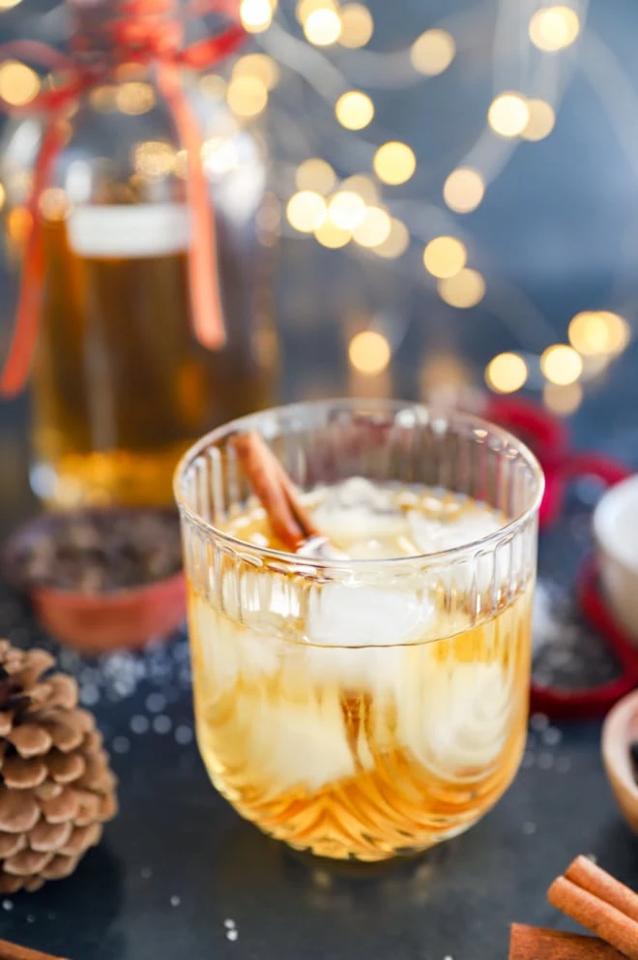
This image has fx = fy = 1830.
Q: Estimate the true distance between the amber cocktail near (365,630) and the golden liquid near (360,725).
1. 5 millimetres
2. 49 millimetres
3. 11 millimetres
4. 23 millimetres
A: 4. 23 millimetres
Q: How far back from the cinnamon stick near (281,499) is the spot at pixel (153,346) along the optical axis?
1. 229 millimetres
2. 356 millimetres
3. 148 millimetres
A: 3. 148 millimetres
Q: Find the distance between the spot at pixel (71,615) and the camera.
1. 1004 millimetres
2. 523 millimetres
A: 2. 523 millimetres
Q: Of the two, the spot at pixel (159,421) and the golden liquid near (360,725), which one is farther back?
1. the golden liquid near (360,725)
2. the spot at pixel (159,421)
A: 2. the spot at pixel (159,421)
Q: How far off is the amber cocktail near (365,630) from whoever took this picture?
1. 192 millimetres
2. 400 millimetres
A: 2. 400 millimetres
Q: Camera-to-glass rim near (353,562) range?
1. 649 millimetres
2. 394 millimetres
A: 2. 394 millimetres
